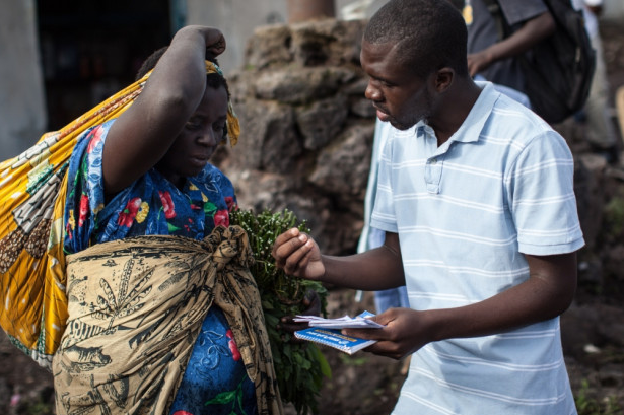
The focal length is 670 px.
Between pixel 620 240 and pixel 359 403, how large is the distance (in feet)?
9.87

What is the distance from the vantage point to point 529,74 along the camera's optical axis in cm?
370

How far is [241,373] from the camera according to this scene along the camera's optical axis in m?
1.95

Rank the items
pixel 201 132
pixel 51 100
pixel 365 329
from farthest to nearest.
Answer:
pixel 51 100 > pixel 201 132 > pixel 365 329

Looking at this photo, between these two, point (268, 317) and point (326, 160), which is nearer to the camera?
point (268, 317)

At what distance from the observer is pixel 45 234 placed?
6.65 feet

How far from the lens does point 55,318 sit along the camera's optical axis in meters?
2.05

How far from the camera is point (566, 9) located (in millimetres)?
3546

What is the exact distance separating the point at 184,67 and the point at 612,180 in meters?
5.80

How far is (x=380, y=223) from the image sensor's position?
2.22 meters

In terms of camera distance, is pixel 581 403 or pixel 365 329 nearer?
pixel 365 329

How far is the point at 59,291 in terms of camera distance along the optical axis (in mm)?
2012

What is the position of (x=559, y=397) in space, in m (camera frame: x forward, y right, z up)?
(1.91, 0.70, -0.54)

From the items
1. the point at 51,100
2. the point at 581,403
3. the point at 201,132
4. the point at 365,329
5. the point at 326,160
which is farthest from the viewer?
the point at 51,100

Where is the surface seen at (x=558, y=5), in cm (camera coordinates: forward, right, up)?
(353, 131, 107)

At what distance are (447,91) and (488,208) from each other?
348mm

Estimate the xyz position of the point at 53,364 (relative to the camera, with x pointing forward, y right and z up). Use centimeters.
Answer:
(198, -77, -47)

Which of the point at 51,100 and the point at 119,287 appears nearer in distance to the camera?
the point at 119,287

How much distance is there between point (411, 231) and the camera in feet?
6.74

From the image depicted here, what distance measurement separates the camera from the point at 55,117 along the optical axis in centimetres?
977

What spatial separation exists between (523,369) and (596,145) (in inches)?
231

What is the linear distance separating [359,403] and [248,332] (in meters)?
1.92

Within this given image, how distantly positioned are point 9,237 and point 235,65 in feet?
19.4
